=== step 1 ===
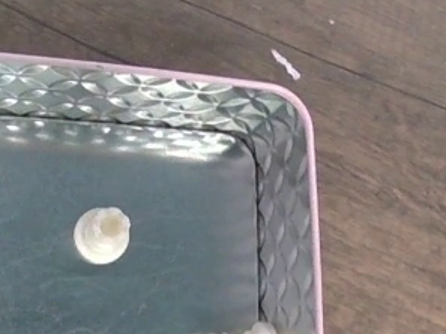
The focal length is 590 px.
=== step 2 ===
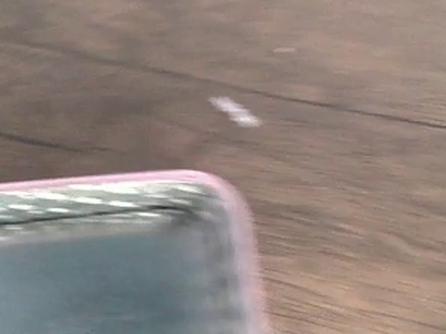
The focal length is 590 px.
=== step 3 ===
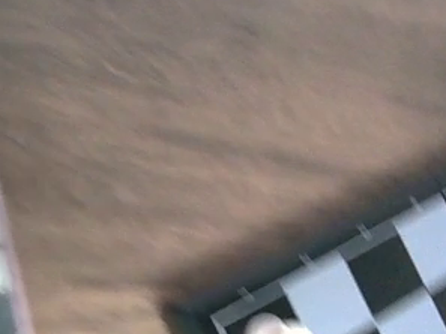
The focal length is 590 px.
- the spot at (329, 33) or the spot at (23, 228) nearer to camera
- The spot at (23, 228)
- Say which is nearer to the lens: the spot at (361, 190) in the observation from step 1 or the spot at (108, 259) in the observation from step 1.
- The spot at (108, 259) in the observation from step 1
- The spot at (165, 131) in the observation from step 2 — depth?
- 19.5 cm
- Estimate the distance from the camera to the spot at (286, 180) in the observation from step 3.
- 27.1 cm
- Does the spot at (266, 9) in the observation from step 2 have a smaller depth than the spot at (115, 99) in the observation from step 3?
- Yep
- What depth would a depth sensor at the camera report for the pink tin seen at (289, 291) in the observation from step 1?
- 18.2 cm
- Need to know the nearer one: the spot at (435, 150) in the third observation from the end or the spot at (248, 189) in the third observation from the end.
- The spot at (248, 189) in the third observation from the end
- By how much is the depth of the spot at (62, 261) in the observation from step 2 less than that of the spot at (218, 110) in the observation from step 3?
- 9.5 cm
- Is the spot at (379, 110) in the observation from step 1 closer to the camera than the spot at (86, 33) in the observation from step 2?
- Nope
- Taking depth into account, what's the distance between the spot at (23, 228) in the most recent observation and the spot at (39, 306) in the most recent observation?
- 3.1 cm
